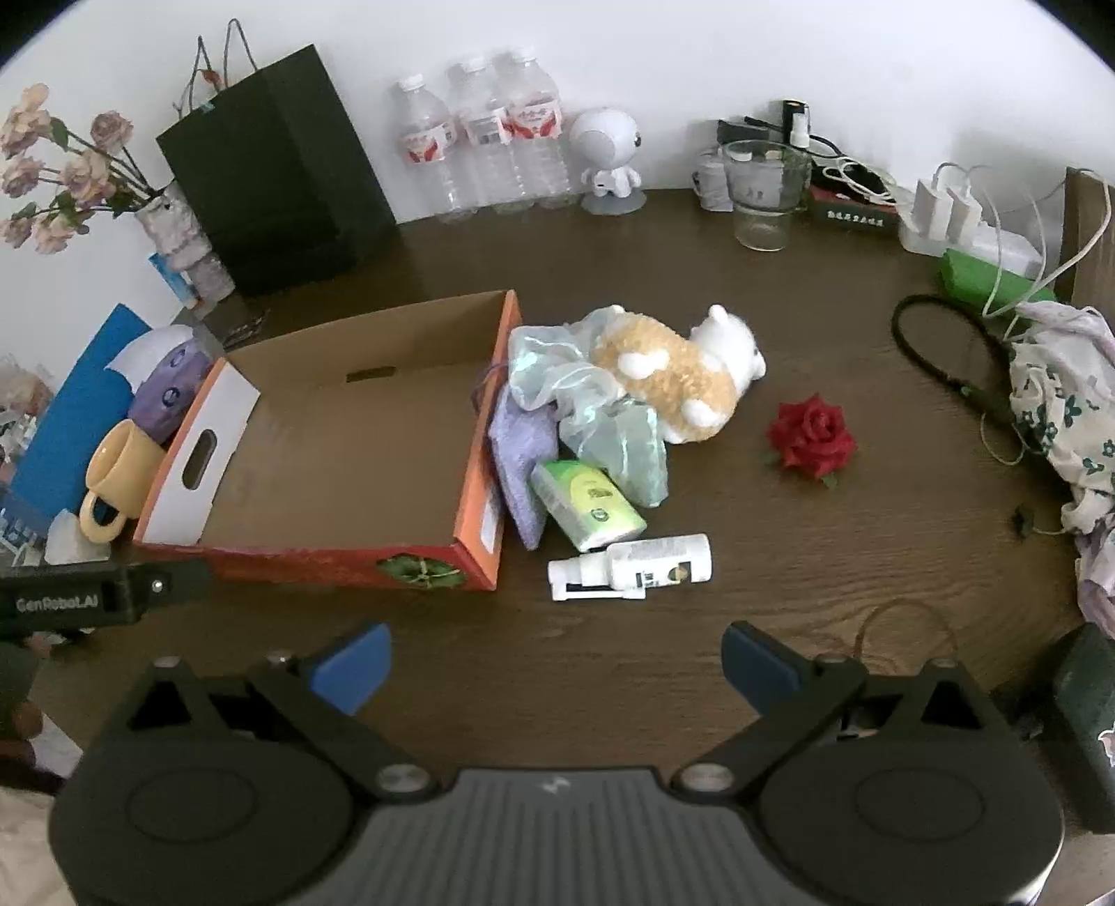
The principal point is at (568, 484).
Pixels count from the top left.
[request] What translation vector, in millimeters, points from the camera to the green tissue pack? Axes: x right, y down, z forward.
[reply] (18, -1, 312)
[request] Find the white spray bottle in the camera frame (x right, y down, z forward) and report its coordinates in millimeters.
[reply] (44, 36, 298)
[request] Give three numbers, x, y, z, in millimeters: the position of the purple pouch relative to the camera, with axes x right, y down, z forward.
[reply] (-25, -27, 323)
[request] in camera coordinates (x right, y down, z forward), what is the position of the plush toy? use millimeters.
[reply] (71, -82, 323)
